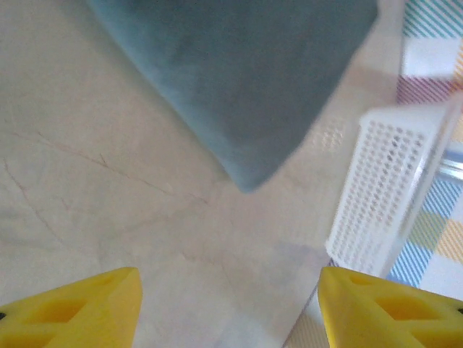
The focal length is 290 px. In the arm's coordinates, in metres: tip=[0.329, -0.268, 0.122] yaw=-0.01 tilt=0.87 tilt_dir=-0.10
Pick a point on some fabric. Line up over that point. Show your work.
Fabric: at (248, 70)
Where the gripper would land: (84, 181)
Error right in the image ≈ 0.090 m
Error up in the image ≈ 0.047 m
Image right, in the arm's axes = (cos(yaw), sin(yaw)) = (cos(-0.01), sin(-0.01)) = (1.000, -0.010)
Image up, in the arm's axes = (-sin(yaw), cos(yaw)) = (0.010, 1.000)
Move = error right · image right + error up · image up = 0.090 · (1.000, -0.010) + 0.047 · (0.010, 1.000) = (0.090, 0.046) m
Goal = tip + move = (0.329, -0.268) + (0.090, 0.046) = (0.419, -0.222) m
Distance to move = √(0.090² + 0.046²) = 0.101 m
Already lined up (within 0.02 m)? 0.101 ≥ 0.02, so no
